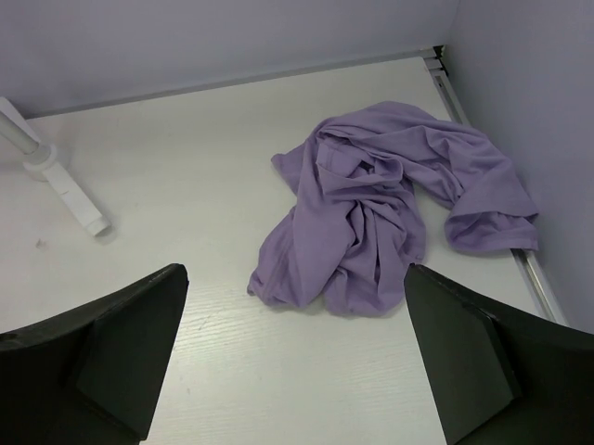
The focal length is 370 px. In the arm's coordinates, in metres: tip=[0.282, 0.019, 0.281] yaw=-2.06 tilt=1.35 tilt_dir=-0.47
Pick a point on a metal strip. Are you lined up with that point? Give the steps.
Metal strip: at (533, 273)
Going straight down, the gripper lands at: (318, 364)
Gap right in the picture ≈ 0.260 m
Gap up in the picture ≈ 0.100 m
Picture right, in the arm's axes = (cos(yaw), sin(yaw)) = (cos(-2.06), sin(-2.06)) = (-0.470, -0.883)
Picture up, in the arm's axes = (-sin(yaw), cos(yaw)) = (0.883, -0.470)
Move = gap right × picture right + gap up × picture up = 0.260 × (-0.470, -0.883) + 0.100 × (0.883, -0.470) = (-0.034, -0.277) m
Goal = tip + move = (0.282, 0.019) + (-0.034, -0.277) = (0.248, -0.258) m
Distance to move = √((-0.034)² + (-0.277)²) = 0.279 m
Lined up (within 0.02 m)? 0.279 ≥ 0.02, so no
